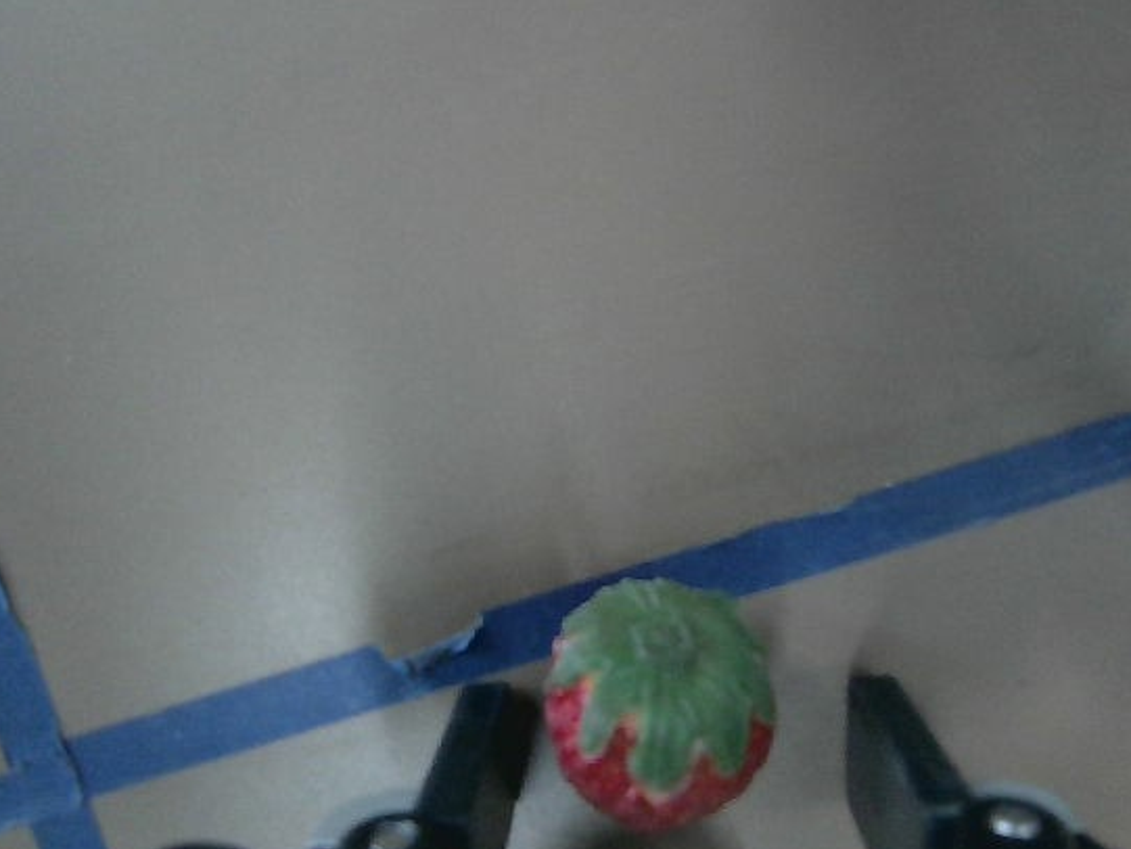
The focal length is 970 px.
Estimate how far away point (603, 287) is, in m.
0.144
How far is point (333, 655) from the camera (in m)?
0.147
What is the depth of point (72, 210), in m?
0.141
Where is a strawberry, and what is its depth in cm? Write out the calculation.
Pixel: (659, 701)
Edges: (621, 581), (696, 819)
Size in pixels = √((696 − 621)² + (819 − 581)²) = 250 px
True size ≈ 3.2 cm
Depth = focal length × true size / size in pixels = 970 × 3.2 / 250 = 12.4 cm
